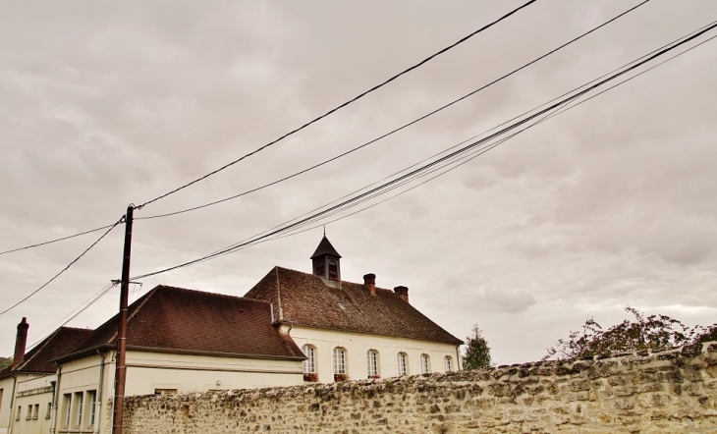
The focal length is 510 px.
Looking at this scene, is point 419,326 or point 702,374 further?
point 419,326

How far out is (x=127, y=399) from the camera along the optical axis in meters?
14.1

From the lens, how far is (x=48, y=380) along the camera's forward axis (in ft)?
77.8

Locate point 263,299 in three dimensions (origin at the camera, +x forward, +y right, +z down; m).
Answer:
(25.03, -4.63, 4.05)

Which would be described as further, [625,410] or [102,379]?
[102,379]

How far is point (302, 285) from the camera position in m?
27.2

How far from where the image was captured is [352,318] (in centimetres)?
2705

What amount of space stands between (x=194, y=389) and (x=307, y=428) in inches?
398

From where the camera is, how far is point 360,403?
8.57 m

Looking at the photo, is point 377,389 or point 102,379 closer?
point 377,389

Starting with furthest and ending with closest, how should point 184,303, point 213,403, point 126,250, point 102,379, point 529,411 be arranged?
point 184,303
point 102,379
point 126,250
point 213,403
point 529,411

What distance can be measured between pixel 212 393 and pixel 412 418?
5.60m

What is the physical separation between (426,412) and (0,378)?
3200cm

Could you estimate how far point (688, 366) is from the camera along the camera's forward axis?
5352 mm

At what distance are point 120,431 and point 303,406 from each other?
6.01 m

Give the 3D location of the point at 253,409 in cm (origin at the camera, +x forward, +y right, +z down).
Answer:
(1041, -212, 392)

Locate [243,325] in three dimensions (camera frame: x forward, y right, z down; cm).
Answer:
(2122, -478, 449)

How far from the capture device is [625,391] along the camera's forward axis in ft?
19.0

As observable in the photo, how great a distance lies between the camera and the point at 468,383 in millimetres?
7320

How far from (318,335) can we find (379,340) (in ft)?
14.8

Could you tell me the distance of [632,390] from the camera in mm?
5734

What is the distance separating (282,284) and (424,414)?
18875 millimetres

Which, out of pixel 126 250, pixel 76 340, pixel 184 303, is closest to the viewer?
pixel 126 250
